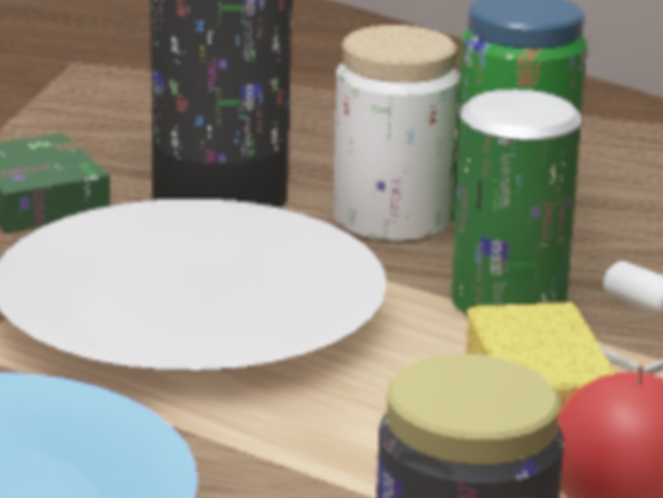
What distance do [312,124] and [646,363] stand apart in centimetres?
39.5

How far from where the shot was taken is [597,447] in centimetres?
91.4

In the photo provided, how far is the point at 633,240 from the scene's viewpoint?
1.252 m

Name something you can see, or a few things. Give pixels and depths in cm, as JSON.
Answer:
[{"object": "box", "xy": [39, 180], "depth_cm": 123.8}, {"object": "can", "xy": [515, 201], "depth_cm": 109.5}, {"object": "plug", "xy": [648, 291], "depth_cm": 114.7}]

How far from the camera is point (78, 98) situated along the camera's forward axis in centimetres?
145.3

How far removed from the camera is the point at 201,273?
46.44 inches

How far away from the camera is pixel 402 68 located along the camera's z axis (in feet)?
3.887

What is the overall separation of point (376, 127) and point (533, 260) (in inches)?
5.72

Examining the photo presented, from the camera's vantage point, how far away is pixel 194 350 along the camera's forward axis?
1.091m

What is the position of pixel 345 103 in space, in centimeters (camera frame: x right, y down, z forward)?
(0.9, -8.7, 121.0)

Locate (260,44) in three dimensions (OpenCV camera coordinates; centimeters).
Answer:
(-4.3, -12.4, 121.7)

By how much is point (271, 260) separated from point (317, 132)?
23.5cm

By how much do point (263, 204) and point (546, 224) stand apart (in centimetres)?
22.6

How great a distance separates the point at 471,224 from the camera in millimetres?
1114

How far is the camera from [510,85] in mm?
1183
